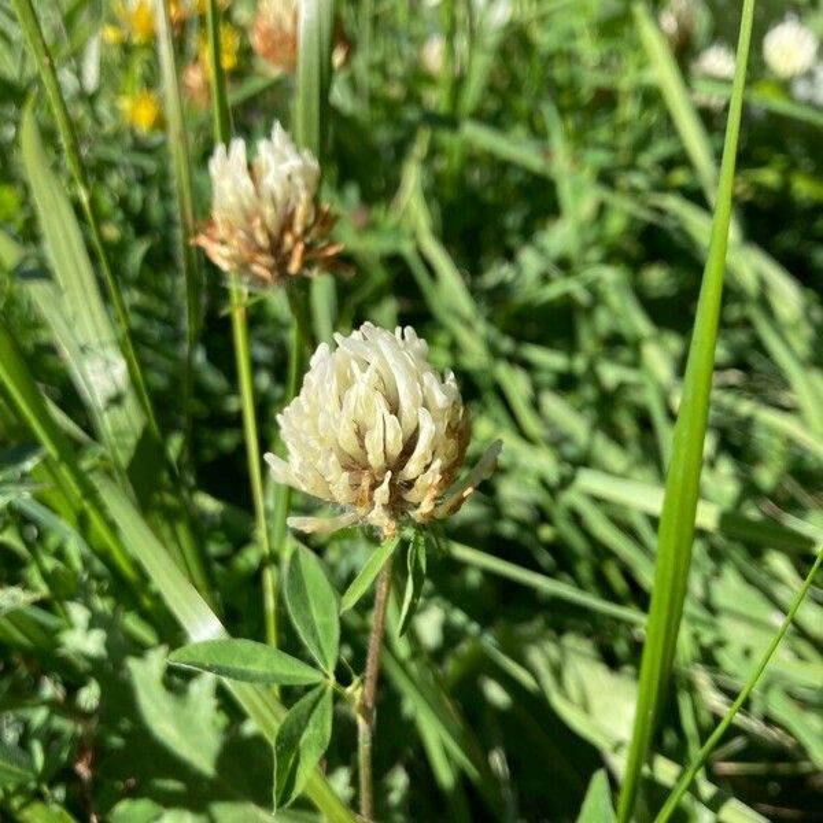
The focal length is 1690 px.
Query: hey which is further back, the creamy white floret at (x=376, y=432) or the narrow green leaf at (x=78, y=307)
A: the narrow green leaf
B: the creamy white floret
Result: A
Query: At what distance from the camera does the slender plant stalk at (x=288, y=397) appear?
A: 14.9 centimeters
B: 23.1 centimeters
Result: B
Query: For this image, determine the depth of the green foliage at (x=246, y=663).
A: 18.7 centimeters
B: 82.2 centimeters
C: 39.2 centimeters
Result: A
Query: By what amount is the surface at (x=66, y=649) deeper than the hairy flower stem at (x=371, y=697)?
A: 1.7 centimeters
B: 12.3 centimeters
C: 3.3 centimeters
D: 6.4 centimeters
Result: C
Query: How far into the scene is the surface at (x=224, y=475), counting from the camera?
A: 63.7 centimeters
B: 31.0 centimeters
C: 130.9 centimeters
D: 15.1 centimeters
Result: B
